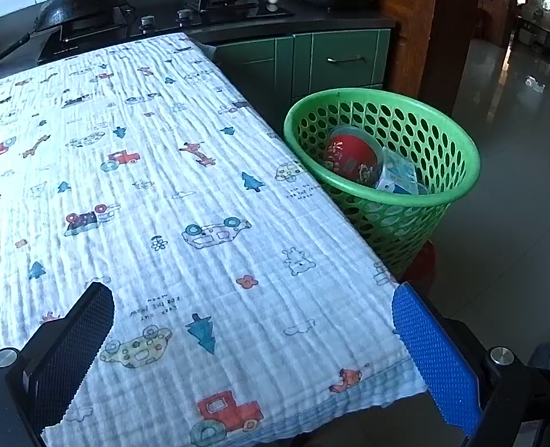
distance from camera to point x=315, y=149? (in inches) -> About 21.4 in
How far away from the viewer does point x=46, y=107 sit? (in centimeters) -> About 44.2 cm
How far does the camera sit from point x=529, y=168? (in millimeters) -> About 1744 mm
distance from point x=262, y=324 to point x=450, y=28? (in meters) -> About 1.200 m
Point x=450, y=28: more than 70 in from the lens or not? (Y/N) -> N
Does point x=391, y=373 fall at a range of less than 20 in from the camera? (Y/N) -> Y
